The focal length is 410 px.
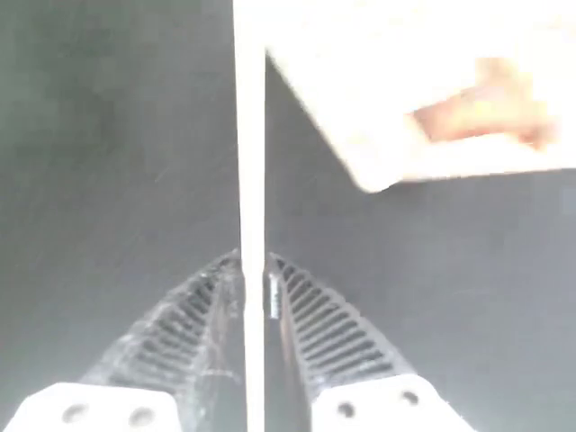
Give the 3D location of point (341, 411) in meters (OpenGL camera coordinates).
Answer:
(0.011, -0.037, -0.076)

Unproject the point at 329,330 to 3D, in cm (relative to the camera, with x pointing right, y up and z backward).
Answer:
(1.1, -2.9, -9.7)

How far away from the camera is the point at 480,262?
0.301m

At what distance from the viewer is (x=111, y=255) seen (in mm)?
214

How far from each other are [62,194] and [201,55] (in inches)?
4.08

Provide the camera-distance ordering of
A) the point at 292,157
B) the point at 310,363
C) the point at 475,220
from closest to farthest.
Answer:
the point at 310,363 < the point at 292,157 < the point at 475,220

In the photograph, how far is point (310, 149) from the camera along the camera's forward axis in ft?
0.826

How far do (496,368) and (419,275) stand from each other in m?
0.103

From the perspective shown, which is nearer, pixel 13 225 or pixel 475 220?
pixel 13 225

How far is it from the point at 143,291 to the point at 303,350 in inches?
5.94

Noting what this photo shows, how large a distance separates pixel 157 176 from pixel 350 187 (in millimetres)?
119

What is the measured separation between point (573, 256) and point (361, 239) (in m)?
0.200

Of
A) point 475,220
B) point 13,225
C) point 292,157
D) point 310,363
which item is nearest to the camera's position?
point 310,363

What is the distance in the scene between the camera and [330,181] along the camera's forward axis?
25.7cm

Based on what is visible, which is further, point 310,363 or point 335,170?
point 335,170

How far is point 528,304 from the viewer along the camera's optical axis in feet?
1.047

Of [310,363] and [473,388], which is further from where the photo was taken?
[473,388]

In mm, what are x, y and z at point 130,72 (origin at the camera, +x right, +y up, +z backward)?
(-80, 72, -215)

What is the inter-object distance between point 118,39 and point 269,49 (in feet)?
0.264

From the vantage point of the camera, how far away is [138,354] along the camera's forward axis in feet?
0.285

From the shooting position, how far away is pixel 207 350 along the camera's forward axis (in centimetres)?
9.1

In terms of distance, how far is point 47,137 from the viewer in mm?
203

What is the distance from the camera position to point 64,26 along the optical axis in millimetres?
204
